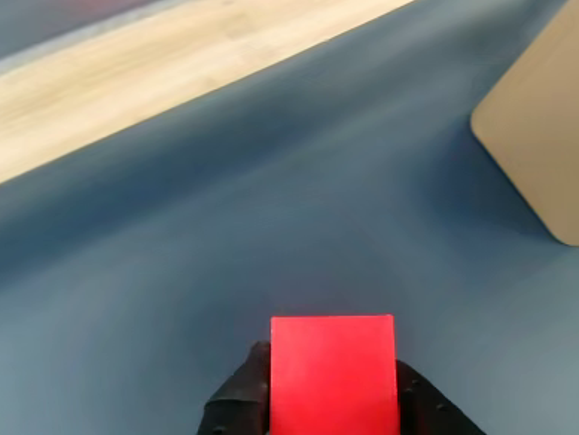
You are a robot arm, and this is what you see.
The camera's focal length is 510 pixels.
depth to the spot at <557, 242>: 22 cm
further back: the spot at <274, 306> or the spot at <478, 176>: the spot at <478, 176>
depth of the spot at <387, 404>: 13 cm
